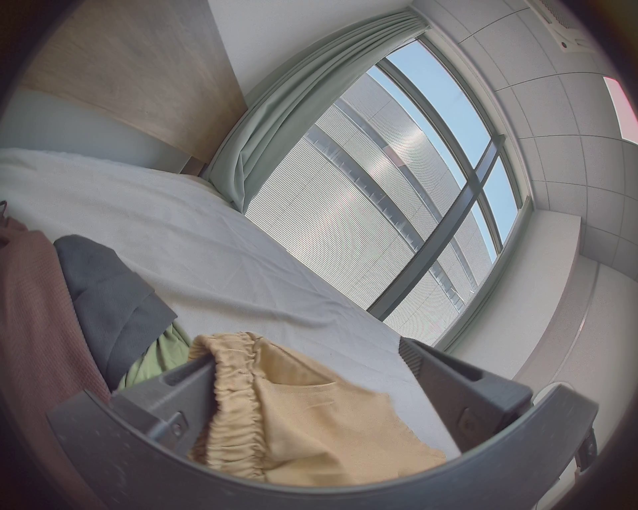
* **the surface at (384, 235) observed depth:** 125.0 centimetres
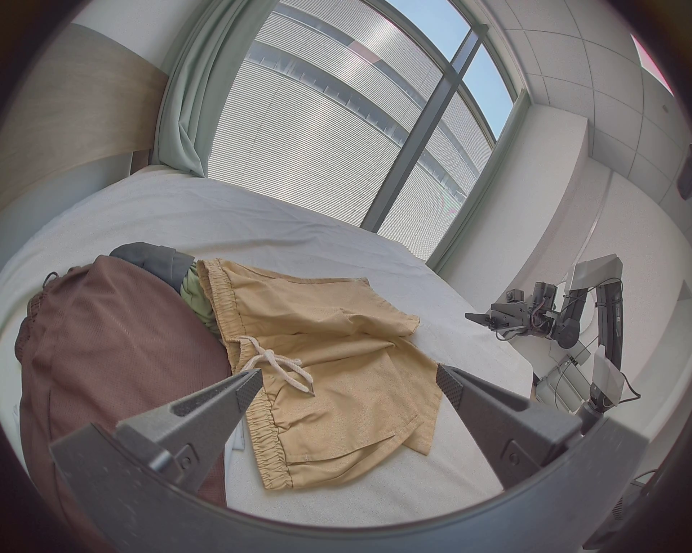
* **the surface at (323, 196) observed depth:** 129.0 centimetres
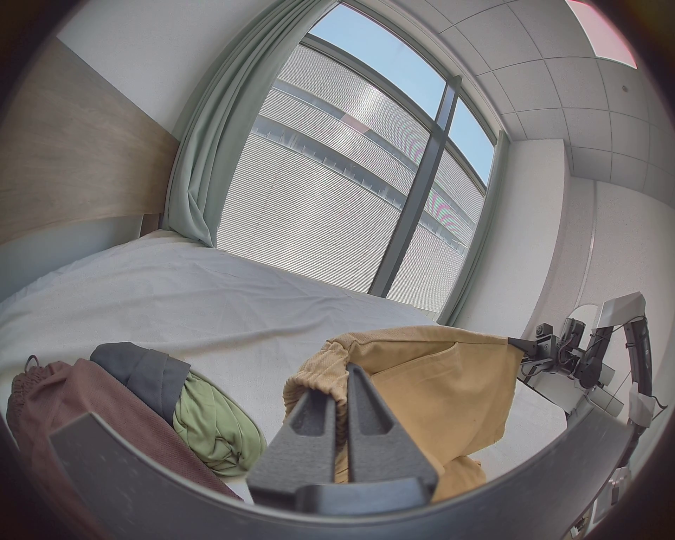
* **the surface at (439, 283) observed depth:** 174.3 centimetres
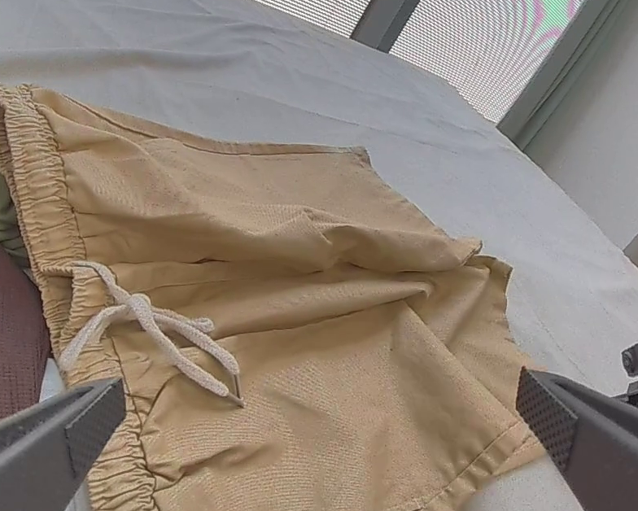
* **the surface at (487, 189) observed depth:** 79.1 centimetres
